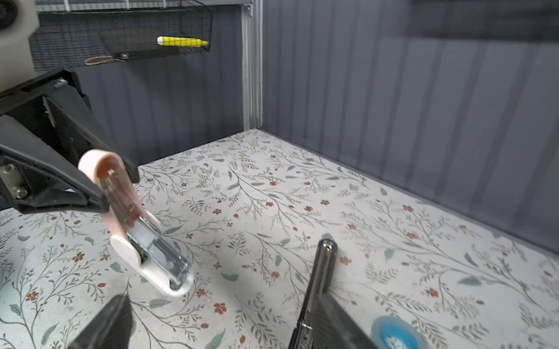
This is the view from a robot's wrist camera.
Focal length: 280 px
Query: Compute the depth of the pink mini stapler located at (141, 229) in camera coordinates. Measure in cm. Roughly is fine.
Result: 18 cm
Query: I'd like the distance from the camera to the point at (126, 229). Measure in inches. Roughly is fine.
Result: 7 in
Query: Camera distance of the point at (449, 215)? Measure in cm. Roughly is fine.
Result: 57 cm
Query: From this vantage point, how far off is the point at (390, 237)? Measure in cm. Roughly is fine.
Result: 52 cm
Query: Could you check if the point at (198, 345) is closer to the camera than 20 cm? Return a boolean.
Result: False
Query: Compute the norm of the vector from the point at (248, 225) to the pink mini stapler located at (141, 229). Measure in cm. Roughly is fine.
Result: 34 cm
